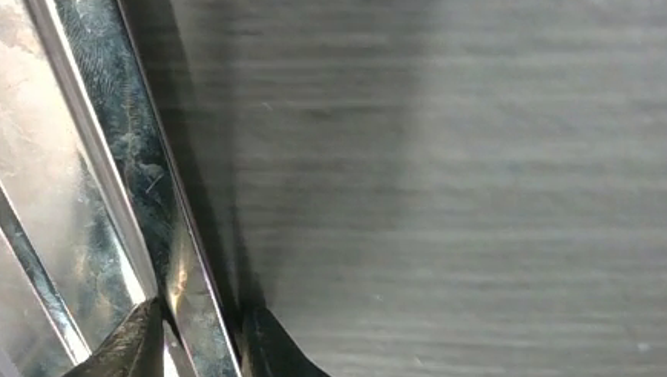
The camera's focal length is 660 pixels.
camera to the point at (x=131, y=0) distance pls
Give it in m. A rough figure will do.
The depth is 0.10 m.
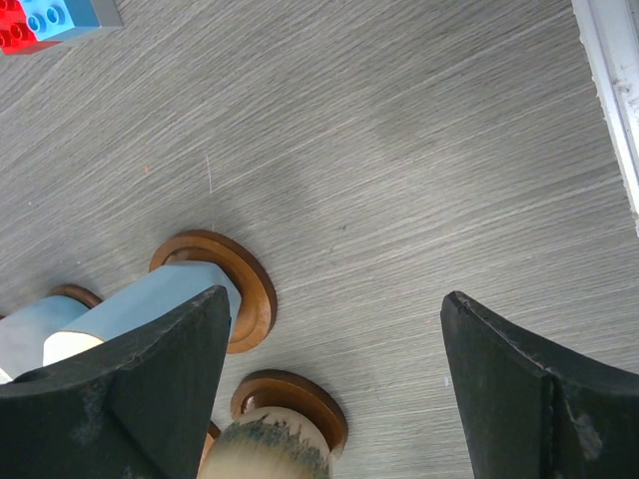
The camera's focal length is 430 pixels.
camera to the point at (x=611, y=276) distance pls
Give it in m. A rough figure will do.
The depth is 0.24 m.
